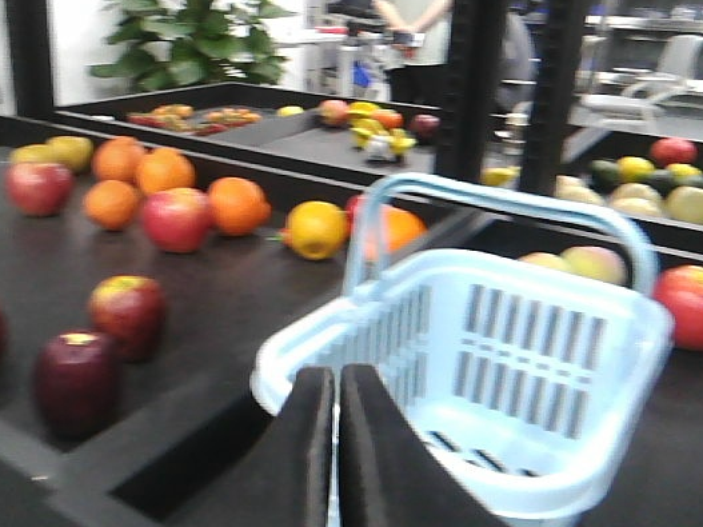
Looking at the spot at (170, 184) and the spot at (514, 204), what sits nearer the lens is the spot at (514, 204).
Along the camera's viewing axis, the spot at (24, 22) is 141.9 cm out.
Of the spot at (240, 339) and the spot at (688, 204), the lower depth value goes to the spot at (240, 339).
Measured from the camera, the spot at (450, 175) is 100.8 cm away.
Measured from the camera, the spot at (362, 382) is 10.9 cm away.
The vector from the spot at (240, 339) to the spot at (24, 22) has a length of 110.3 cm.
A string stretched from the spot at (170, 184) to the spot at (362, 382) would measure 108.0 cm.
